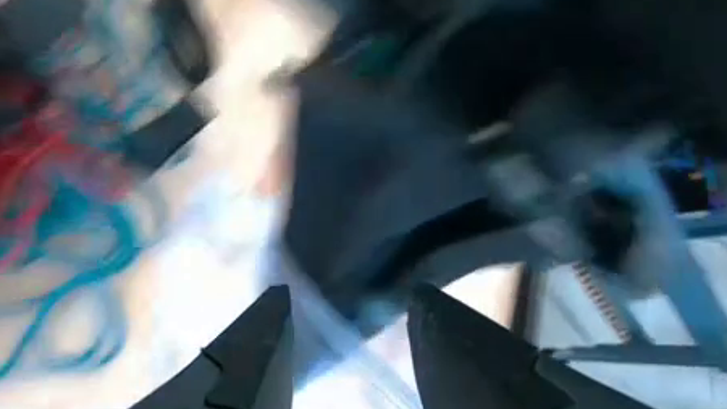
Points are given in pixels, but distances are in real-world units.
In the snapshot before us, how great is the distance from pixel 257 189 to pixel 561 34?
0.793 ft

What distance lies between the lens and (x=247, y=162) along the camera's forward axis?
321mm

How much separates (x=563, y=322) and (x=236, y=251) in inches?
94.32

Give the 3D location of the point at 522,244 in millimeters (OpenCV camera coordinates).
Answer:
(38, 10, 131)

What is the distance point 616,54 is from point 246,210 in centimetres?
24.1

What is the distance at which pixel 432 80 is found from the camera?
0.10 m

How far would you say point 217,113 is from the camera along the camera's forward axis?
0.31m

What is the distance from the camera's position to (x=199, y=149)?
0.29 m

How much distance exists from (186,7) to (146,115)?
7.2 cm

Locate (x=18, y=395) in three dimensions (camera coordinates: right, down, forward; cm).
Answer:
(-14.6, 8.1, 20.2)

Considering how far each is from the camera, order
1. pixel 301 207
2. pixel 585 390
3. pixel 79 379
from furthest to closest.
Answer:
pixel 79 379, pixel 301 207, pixel 585 390

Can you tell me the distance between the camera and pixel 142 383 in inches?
9.63

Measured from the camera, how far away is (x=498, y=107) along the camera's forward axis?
11.2 centimetres

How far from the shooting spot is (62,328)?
0.723ft

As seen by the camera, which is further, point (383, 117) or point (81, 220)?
point (81, 220)

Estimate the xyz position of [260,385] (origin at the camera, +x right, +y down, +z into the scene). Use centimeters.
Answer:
(-1.3, 2.2, 6.3)

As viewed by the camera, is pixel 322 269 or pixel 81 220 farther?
pixel 81 220

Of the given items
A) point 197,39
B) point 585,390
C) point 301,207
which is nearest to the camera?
point 585,390

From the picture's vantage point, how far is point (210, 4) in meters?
0.32

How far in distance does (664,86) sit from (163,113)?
0.23m

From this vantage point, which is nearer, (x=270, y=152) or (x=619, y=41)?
(x=619, y=41)

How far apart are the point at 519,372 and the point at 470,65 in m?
0.06

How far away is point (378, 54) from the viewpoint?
109 millimetres
